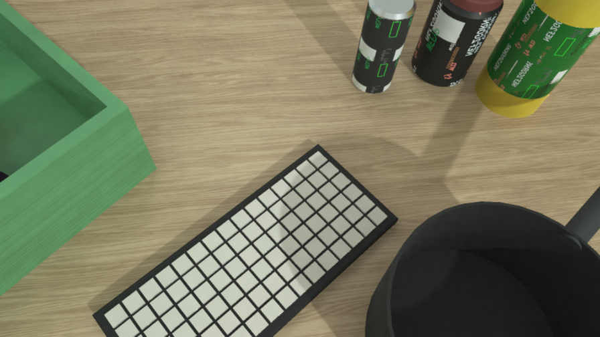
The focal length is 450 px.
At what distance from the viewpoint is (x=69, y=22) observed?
0.637 m

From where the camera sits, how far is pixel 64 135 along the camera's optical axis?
541 mm

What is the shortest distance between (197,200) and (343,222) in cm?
16.8

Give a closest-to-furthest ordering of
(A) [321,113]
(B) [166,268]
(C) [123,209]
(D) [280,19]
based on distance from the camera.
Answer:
(B) [166,268], (C) [123,209], (A) [321,113], (D) [280,19]

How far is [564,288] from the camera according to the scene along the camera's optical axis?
0.425 m

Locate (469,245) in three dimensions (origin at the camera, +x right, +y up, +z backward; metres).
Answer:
(0.179, -0.081, -0.475)

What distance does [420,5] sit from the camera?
68.9 centimetres

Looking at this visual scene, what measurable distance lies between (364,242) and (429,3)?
0.417m

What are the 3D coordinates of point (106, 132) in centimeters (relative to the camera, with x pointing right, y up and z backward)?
(-18.3, 3.4, -42.3)

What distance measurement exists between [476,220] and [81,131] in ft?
1.229

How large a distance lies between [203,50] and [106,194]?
0.817 feet

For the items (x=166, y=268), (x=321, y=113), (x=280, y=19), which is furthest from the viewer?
(x=280, y=19)

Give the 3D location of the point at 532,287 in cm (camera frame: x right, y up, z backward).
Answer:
(24.1, -12.4, -46.6)

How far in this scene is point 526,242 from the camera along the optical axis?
0.430 metres

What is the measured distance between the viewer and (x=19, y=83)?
1.891 ft

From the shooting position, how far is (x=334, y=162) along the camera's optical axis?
20.76 inches

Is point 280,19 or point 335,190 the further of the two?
point 280,19

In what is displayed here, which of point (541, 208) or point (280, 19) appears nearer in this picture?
point (541, 208)

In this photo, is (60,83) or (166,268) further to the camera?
(60,83)

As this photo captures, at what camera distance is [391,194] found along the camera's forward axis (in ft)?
1.725

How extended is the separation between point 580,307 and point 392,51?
0.325 m

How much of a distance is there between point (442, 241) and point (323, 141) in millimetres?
186

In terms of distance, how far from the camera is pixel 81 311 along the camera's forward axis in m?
0.445
